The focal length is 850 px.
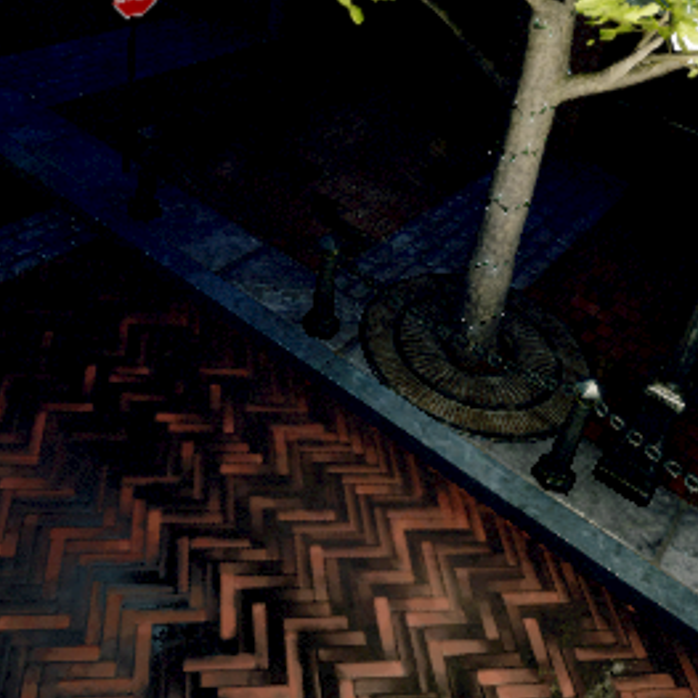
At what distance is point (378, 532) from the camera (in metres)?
5.64

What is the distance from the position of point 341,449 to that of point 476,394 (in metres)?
1.12

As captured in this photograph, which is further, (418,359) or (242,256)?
(242,256)

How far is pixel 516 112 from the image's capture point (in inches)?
211

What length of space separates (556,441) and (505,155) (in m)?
1.90

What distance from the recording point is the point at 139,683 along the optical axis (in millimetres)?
4740

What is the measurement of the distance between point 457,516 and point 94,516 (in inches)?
88.5

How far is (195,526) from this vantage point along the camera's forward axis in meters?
5.43

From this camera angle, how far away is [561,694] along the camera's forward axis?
5.11 metres

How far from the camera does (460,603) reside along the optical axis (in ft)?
17.7

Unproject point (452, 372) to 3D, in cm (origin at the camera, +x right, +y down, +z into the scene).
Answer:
(78, 11, 657)

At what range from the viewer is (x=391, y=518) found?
5.72m

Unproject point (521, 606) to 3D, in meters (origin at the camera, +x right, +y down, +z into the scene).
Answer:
(1.01, 1.42, 5.44)

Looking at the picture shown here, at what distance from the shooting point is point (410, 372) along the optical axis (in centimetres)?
649

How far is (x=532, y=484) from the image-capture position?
594 centimetres

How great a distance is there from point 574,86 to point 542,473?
100 inches

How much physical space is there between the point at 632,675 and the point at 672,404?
151 centimetres

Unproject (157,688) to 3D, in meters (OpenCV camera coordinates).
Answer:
(-0.95, 1.61, 4.74)

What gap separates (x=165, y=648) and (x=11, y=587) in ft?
2.96
